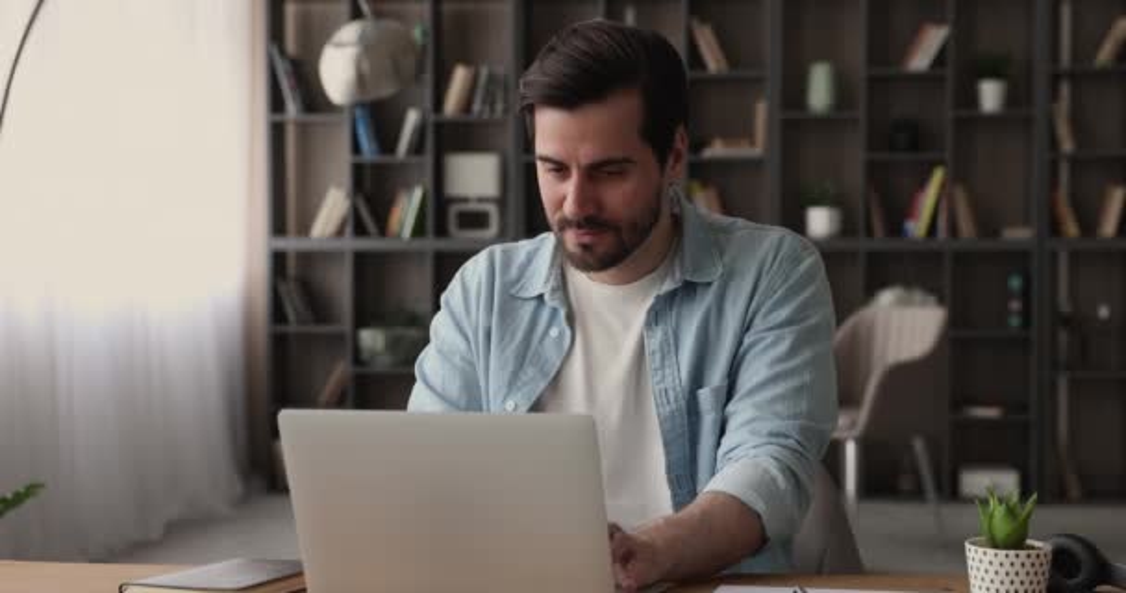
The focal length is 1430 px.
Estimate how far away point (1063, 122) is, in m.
5.84
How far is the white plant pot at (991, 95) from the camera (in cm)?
584.4
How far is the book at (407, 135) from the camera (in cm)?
613.7
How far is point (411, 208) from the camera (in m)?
6.12
